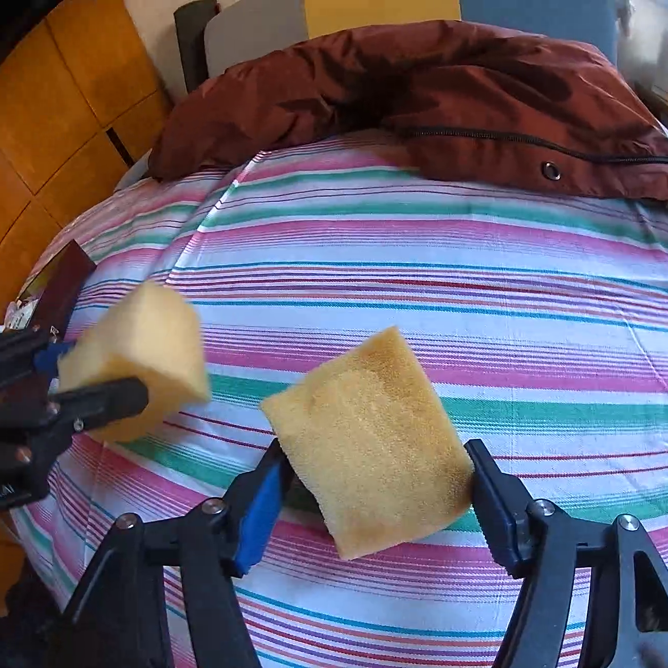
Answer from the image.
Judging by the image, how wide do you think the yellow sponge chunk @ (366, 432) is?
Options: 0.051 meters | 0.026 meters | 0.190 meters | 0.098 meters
0.051 meters

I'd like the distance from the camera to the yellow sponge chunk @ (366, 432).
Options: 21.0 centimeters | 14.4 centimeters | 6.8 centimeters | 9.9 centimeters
9.9 centimeters

